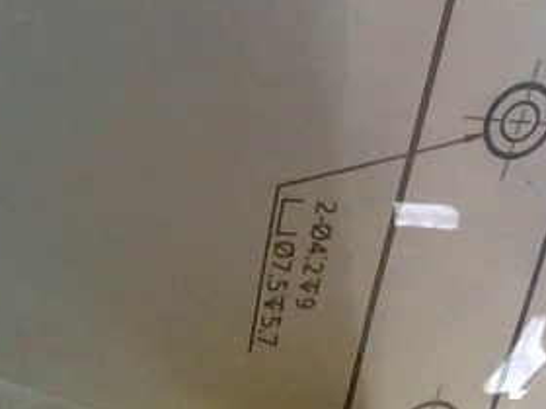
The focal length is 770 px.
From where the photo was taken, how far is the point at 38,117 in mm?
63

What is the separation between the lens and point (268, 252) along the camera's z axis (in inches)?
2.88

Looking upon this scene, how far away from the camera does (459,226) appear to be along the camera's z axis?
75 millimetres

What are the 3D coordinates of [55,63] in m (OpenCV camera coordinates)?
(-0.017, -0.011, 0.061)

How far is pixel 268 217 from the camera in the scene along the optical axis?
0.071 m

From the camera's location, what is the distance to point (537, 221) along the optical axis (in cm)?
7.7

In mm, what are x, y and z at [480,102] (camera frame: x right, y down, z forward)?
(19, -9, 69)

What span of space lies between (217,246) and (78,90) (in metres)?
0.019

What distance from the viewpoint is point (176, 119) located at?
0.065 meters

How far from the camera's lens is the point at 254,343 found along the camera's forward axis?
0.078 m

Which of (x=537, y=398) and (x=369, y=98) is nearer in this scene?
(x=369, y=98)

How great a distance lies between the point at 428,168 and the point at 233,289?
0.022 m

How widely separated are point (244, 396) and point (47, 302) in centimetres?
2.3

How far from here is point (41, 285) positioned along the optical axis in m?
0.070

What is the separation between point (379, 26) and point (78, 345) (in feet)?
0.132

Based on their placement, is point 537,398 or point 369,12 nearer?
point 369,12

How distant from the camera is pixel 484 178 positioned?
0.240ft

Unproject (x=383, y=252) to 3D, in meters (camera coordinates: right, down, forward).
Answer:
(0.011, 0.005, 0.075)

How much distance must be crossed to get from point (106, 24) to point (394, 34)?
24mm
